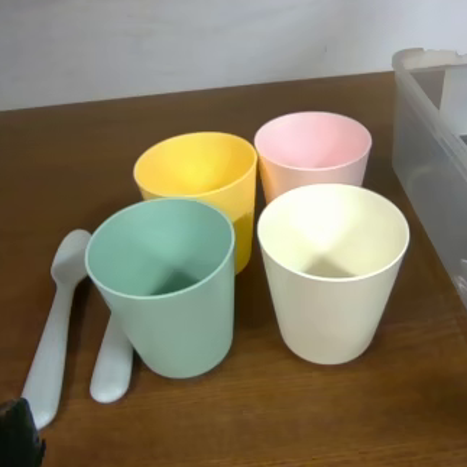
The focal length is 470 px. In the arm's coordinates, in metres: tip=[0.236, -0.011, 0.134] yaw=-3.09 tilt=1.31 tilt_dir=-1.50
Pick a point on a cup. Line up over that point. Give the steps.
Cup: at (331, 230)
Going straight down, the gripper lands: below the picture
Error right in the picture ≈ 0.034 m
Error up in the picture ≈ 0.169 m
Picture right, in the arm's axes = (cos(yaw), sin(yaw)) = (cos(-3.09), sin(-3.09)) = (-0.999, -0.052)
Picture up, in the arm's axes = (-sin(yaw), cos(yaw)) = (0.052, -0.999)
Move = error right · picture right + error up · picture up = 0.034 · (-0.999, -0.052) + 0.169 · (0.052, -0.999) = (-0.025, -0.171) m
Target = tip + move = (0.236, -0.011) + (-0.025, -0.171) = (0.211, -0.182) m
Length of the move = √((-0.025)² + (-0.171)²) = 0.173 m
Lined up before the move (within 0.02 m)? 0.173 ≥ 0.02, so no
